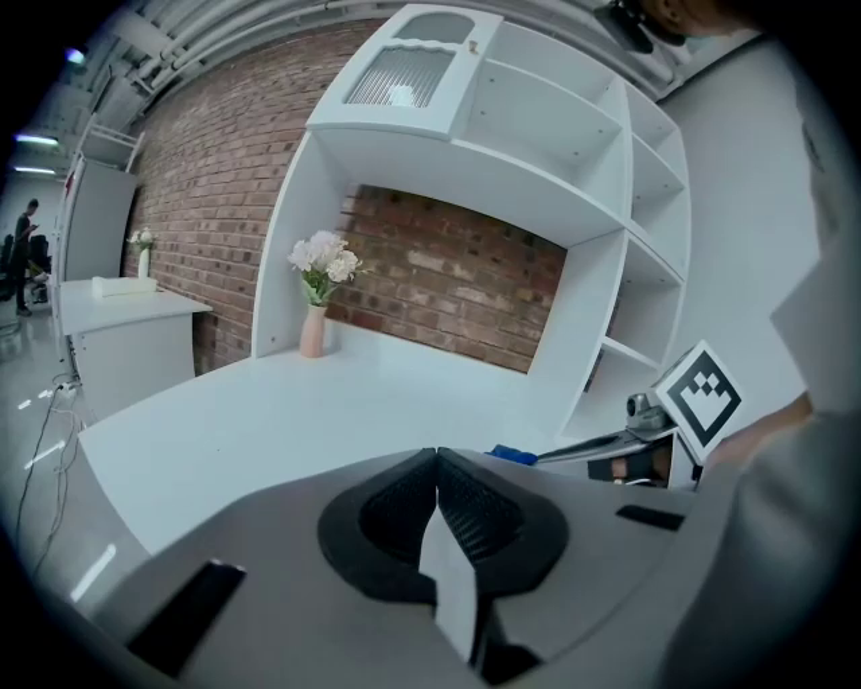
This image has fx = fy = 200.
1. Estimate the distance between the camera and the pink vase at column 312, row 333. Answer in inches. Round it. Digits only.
18
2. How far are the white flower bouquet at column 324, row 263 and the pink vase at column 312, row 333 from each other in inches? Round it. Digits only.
7
